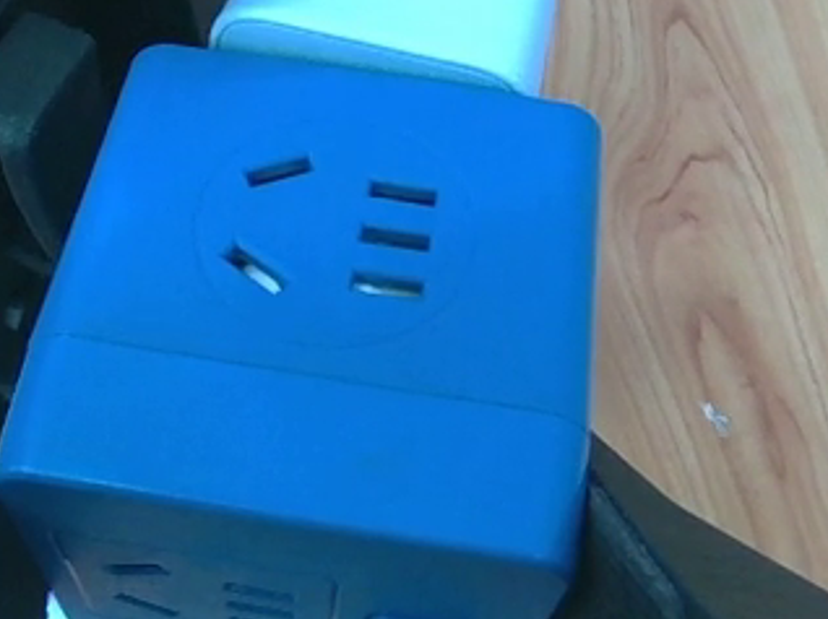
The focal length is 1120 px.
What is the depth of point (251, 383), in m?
0.11
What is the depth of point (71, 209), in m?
0.16
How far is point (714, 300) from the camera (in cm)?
30.3
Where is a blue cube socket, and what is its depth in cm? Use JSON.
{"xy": [290, 472], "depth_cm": 10.8}
